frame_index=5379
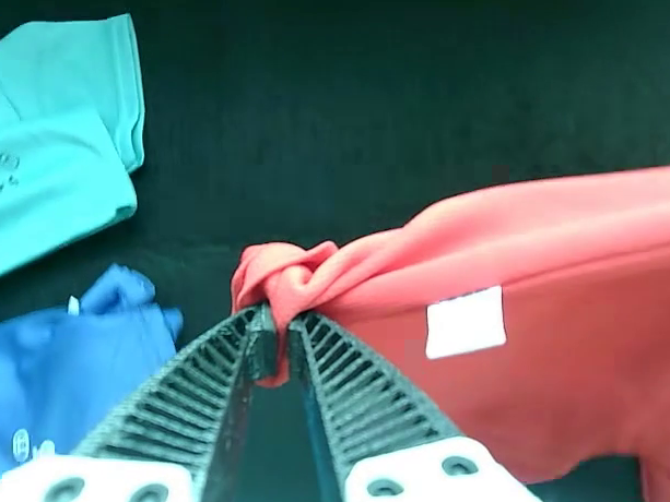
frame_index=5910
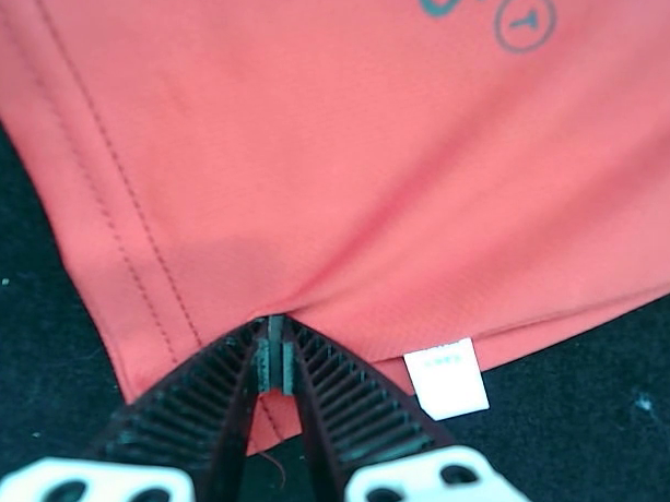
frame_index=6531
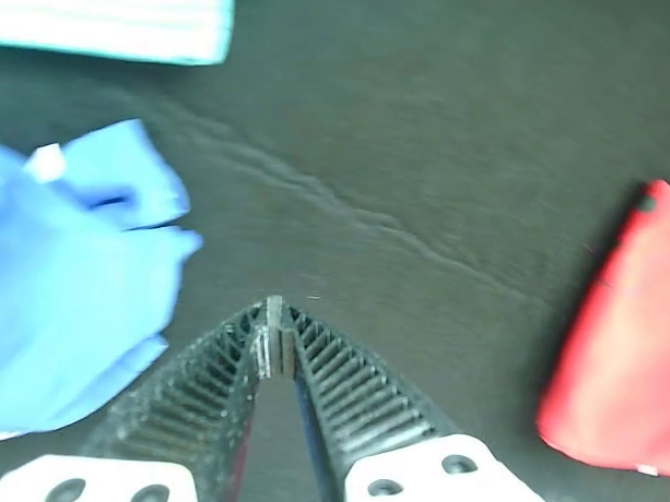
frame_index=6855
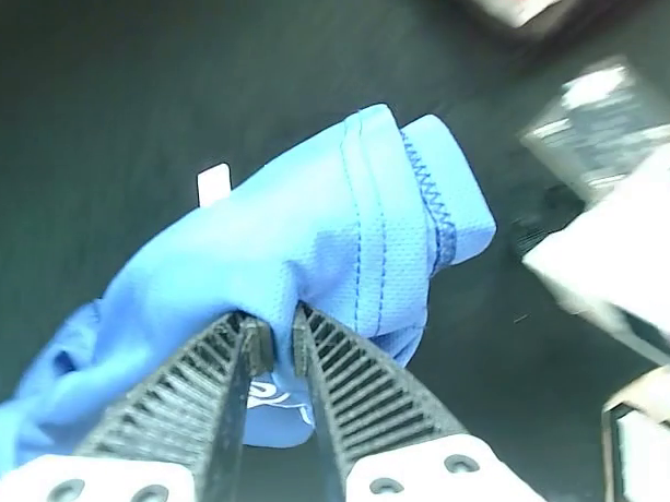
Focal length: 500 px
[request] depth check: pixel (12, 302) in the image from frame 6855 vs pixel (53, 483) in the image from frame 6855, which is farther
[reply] I'd go with pixel (12, 302) in the image from frame 6855.
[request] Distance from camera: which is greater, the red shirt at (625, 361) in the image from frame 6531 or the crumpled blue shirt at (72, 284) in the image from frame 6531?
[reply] That's the red shirt.
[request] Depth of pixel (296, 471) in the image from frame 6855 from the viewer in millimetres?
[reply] Looks like 302 millimeters.
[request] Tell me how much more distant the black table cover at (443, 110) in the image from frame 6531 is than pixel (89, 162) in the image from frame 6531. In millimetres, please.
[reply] The black table cover at (443, 110) in the image from frame 6531 sits 40 millimeters further back.
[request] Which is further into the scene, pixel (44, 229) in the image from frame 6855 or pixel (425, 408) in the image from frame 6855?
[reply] I'd go with pixel (44, 229) in the image from frame 6855.
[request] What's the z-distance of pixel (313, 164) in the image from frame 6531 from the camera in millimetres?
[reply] Its depth is about 221 millimeters.
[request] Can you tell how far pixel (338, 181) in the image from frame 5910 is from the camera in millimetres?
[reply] 126 millimeters.
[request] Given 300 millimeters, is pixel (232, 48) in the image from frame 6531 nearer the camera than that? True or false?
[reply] True.
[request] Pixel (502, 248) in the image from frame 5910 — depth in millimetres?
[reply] Somewhere near 139 millimeters.
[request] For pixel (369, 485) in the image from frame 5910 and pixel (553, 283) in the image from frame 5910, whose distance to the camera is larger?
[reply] The more distant is pixel (553, 283) in the image from frame 5910.
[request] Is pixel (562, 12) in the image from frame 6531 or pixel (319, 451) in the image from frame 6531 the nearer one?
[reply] Pixel (319, 451) in the image from frame 6531 is nearer.
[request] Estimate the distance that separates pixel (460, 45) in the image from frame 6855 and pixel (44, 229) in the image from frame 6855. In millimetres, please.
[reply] My estimate is 297 millimeters.
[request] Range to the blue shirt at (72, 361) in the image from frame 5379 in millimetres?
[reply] 299 millimeters.
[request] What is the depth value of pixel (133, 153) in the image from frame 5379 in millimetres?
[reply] It's about 352 millimeters away.
